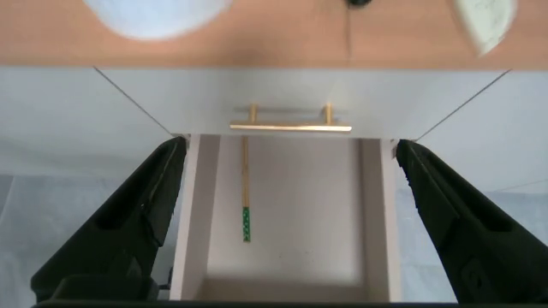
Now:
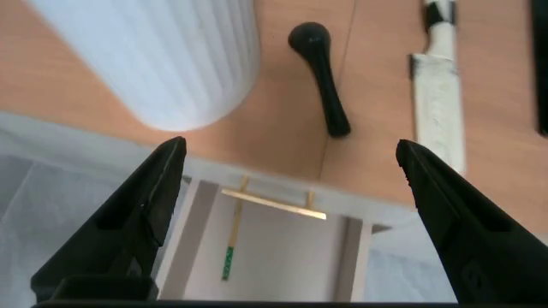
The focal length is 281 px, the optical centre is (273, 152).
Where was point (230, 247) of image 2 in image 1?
[245, 207]
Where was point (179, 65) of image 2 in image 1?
out of view
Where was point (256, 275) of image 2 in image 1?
[278, 230]
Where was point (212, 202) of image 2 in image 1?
[217, 165]
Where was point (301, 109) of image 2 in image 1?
out of view
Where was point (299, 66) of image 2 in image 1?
out of view
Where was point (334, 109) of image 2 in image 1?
out of view
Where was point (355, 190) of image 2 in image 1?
[393, 60]
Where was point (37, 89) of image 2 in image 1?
out of view
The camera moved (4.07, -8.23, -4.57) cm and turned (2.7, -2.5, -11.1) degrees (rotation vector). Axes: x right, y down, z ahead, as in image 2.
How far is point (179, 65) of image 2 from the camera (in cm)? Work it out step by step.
Same point in image 1: out of view, so can't triangulate
Estimated depth ≈ 20.6 cm
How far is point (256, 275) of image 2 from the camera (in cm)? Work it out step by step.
Same point in image 1: (278, 230)
Lens distortion: small
With the camera's turn undone = (278, 230) rotated by (-2.7, 2.5, 11.1) degrees = (274, 245)
Disparity in y = 245 − 275 = -30 px
Pixels from centre = 245 − 152 = 93 px
Depth = (focal length × move down − pixels from centre × move ahead) ÷ disparity = (281 × (-8.23) − 93 × (-4.57)) ÷ (-30) = (-2312.63 − (-425.01)) ÷ (-30) = -1887.62 ÷ (-30) = 62.9 cm
